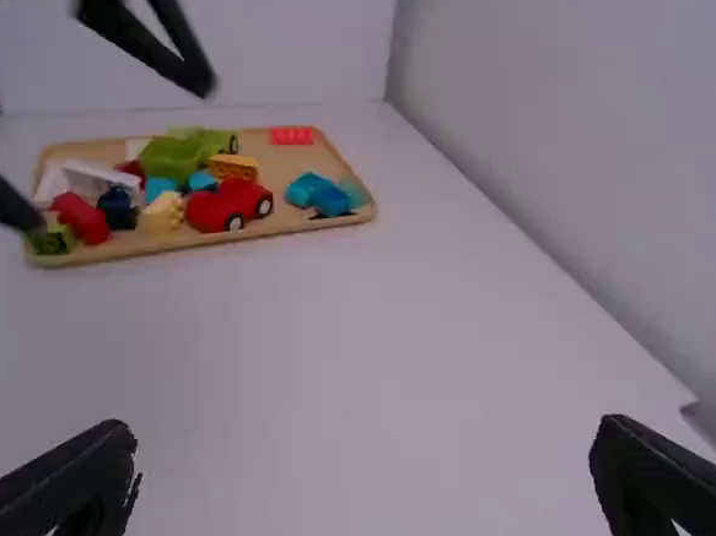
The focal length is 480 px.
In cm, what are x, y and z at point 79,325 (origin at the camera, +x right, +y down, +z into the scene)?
(-23.8, 4.9, 41.1)

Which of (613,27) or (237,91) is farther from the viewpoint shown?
(237,91)

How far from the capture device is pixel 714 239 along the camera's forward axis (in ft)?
1.339

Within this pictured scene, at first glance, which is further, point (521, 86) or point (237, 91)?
point (237, 91)

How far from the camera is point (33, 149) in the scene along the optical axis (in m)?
0.644

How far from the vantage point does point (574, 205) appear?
549 mm

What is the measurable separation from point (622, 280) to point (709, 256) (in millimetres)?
96

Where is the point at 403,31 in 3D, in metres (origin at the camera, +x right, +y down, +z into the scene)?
(0.081, -0.423, 0.855)

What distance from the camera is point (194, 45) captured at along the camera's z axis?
0.208 meters

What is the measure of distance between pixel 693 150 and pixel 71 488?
19.62 inches

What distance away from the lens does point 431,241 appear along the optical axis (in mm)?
563

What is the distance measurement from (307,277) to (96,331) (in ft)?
0.638

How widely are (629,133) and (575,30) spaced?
135 millimetres

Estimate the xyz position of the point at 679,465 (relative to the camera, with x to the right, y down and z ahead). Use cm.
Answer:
(4.7, 2.9, 7.0)

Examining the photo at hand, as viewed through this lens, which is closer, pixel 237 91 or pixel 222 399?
pixel 222 399

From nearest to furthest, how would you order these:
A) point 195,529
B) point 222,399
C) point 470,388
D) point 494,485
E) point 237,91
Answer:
1. point 195,529
2. point 494,485
3. point 222,399
4. point 470,388
5. point 237,91

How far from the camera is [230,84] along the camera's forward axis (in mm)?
809

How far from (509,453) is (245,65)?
717 millimetres

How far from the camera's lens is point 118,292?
1.464ft

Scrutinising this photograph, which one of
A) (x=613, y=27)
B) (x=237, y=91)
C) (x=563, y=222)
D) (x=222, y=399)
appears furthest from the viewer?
(x=237, y=91)

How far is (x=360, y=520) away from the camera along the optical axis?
0.305 meters

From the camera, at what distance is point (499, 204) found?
67.6 centimetres

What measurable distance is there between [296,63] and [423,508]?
29.12 inches
